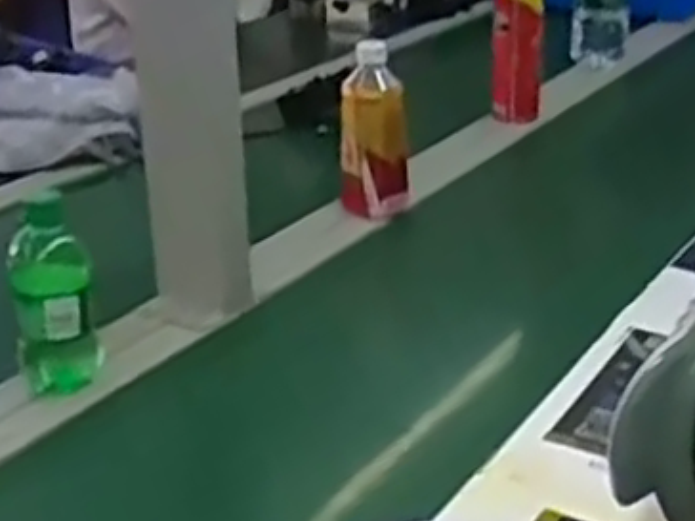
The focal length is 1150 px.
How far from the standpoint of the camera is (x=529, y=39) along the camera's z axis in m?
1.51

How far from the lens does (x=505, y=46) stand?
60.33 inches

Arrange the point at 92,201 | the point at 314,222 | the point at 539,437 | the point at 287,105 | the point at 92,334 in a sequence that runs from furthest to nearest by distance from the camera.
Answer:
the point at 287,105, the point at 92,201, the point at 314,222, the point at 92,334, the point at 539,437

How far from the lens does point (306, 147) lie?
166.4cm

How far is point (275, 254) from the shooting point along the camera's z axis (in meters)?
1.24

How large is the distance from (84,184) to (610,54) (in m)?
0.92

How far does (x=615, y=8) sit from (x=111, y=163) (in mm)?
889

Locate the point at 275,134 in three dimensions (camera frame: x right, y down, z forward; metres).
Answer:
(-0.102, -0.181, 1.668)

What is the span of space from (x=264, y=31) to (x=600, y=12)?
778mm

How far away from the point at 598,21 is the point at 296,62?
0.69 metres

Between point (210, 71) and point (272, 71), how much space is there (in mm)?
1442

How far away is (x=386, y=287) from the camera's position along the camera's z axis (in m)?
1.35

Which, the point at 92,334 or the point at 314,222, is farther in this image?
the point at 314,222

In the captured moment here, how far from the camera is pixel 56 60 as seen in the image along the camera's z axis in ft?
6.89

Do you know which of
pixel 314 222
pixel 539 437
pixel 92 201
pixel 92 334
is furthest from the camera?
pixel 92 201

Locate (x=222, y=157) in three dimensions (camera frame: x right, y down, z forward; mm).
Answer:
(-107, -89, 1002)

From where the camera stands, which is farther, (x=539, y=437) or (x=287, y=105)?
(x=287, y=105)

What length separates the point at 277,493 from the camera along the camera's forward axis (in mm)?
1478

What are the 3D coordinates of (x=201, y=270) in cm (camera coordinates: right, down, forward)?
(-12.8, 0.8, 102.6)

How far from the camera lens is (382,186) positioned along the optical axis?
1.24 meters

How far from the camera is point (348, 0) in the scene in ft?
6.93

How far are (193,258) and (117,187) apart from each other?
1.452ft

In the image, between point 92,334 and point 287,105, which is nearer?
point 92,334
